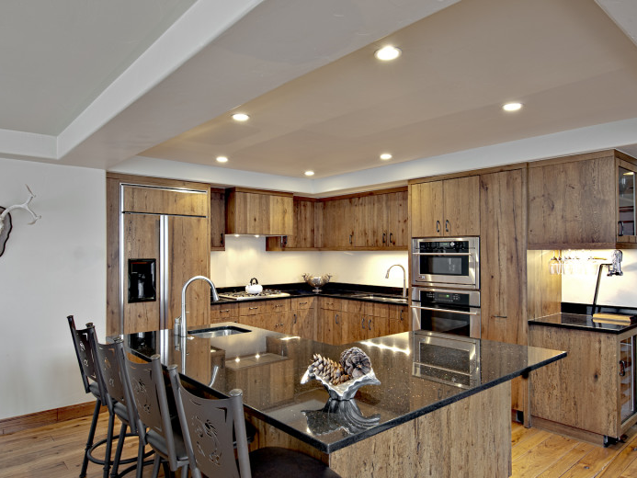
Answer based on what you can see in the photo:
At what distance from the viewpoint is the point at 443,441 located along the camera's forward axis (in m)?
2.06

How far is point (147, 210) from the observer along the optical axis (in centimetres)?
459

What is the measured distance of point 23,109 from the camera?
294 centimetres

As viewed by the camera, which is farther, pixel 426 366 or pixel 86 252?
pixel 86 252

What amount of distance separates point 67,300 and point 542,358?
12.7 ft

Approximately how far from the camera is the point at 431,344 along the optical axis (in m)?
2.75

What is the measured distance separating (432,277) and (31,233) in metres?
3.79

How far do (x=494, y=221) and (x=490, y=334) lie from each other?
1054 mm

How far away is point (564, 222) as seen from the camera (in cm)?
380

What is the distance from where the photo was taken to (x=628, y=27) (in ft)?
5.34

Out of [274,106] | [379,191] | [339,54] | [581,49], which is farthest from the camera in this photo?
[379,191]

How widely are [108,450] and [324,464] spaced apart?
5.75 feet

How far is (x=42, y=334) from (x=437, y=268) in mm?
3765

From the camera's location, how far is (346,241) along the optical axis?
20.7ft

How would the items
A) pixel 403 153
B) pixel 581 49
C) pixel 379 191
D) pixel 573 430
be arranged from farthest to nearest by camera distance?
1. pixel 379 191
2. pixel 403 153
3. pixel 573 430
4. pixel 581 49

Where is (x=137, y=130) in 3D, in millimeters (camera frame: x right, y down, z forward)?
(-1146, -689, 2825)

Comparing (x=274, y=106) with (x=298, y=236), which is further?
(x=298, y=236)

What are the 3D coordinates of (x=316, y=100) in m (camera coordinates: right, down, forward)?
(-0.01, -0.88, 2.85)

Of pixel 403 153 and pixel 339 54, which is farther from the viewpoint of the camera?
pixel 403 153

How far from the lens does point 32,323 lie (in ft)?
12.7

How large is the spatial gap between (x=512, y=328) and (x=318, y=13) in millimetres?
3454

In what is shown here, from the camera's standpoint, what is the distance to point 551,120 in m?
3.37

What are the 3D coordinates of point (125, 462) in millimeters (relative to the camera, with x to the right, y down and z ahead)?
(-1232, 1428, 2850)
